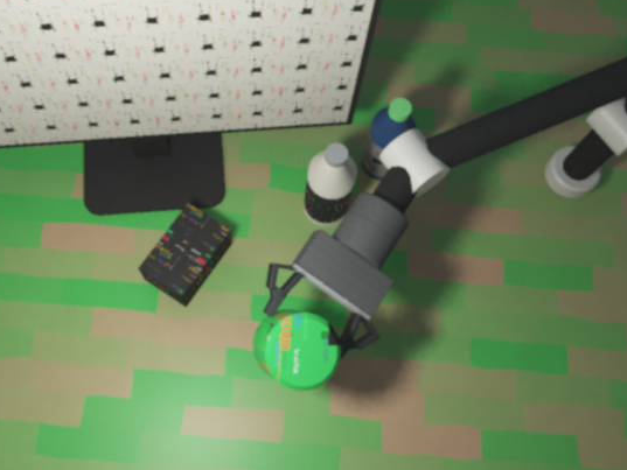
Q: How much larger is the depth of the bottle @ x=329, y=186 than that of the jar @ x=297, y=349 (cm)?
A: 17.1 centimeters.
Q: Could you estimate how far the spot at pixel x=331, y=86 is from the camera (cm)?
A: 96.8 centimeters.
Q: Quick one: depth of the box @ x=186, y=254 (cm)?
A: 103.0 centimeters.
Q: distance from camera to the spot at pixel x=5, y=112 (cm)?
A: 93.8 centimeters.
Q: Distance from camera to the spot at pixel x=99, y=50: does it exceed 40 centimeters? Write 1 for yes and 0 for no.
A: 1
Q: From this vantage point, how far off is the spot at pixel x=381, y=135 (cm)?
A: 103.4 centimeters.
